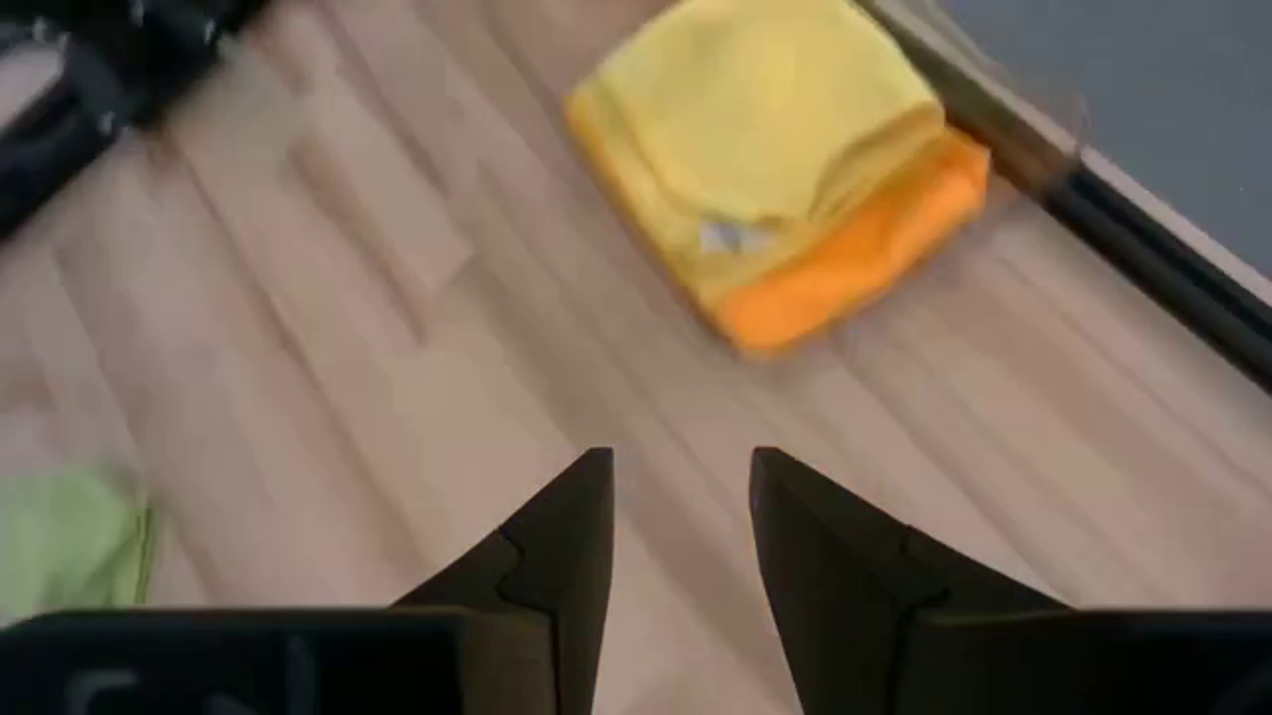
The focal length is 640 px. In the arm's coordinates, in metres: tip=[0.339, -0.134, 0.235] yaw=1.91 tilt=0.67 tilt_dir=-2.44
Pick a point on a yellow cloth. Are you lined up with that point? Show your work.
Yellow cloth: pixel (758, 108)
Spot straight below the gripper: (776, 511)
Offset right in the picture ≈ 0.005 m (measured in the arm's xy plane; from this camera angle, the point appears left of the landing spot)
Offset up in the picture ≈ 0.202 m
Picture right, in the arm's axes = (cos(yaw), sin(yaw)) = (cos(1.91), sin(1.91)) = (-0.333, 0.943)
Picture up, in the arm's axes = (-sin(yaw), cos(yaw)) = (-0.943, -0.333)
Move = offset right × picture right + offset up × picture up = 0.005 × (-0.333, 0.943) + 0.202 × (-0.943, -0.333) = (-0.192, -0.063) m
Goal = tip + move = (0.339, -0.134) + (-0.192, -0.063) = (0.147, -0.197) m
Distance to move = √((-0.192)² + (-0.063)²) = 0.202 m
Lined up (within 0.02 m)? 0.202 ≥ 0.02, so no
